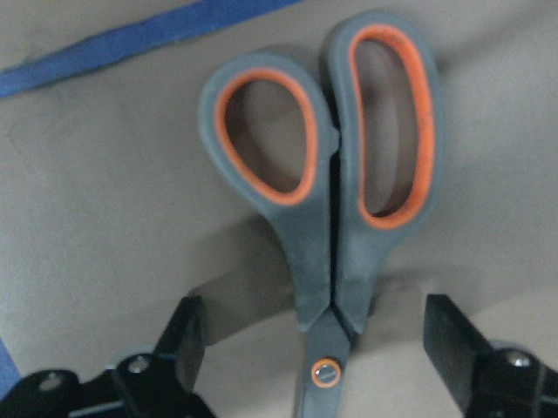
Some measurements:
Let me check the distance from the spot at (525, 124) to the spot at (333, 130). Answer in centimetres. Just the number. 7.1
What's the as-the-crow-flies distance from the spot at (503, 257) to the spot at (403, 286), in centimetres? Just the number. 3.9
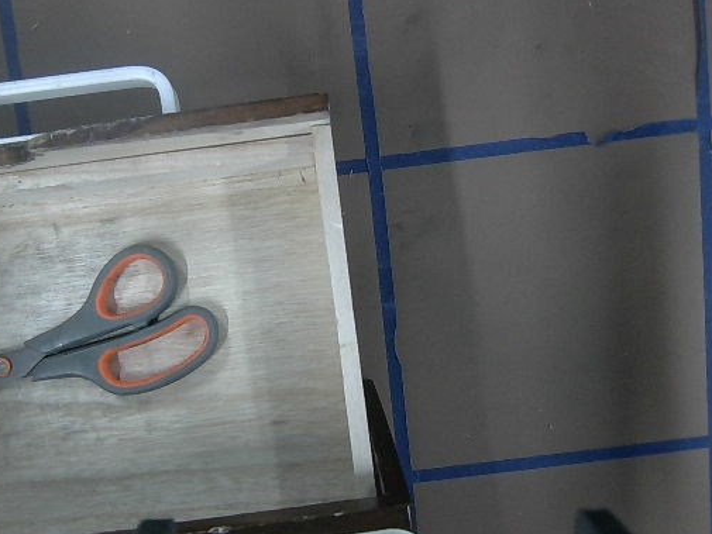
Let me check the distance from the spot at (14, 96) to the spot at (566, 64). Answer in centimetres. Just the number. 35.8
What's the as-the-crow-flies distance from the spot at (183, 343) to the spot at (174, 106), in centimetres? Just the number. 12.9
